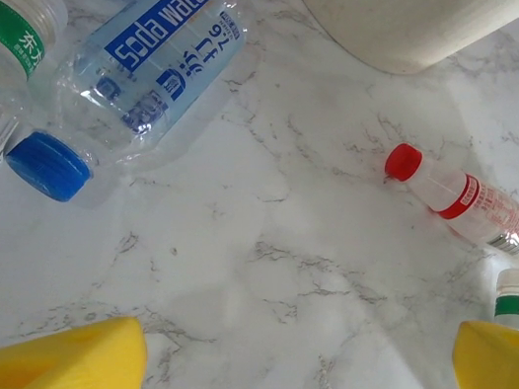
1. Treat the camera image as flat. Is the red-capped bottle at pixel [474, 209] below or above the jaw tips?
The red-capped bottle at pixel [474, 209] appears above the jaw tips in the camera image.
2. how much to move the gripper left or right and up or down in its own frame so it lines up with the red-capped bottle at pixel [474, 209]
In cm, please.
Go 15.2 centimetres to the right and 8.7 centimetres down.
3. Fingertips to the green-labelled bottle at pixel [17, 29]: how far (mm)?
I'd put it at 193 millimetres.
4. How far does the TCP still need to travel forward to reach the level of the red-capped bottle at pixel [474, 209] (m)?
Roughly 0.233 metres ahead of the tips.
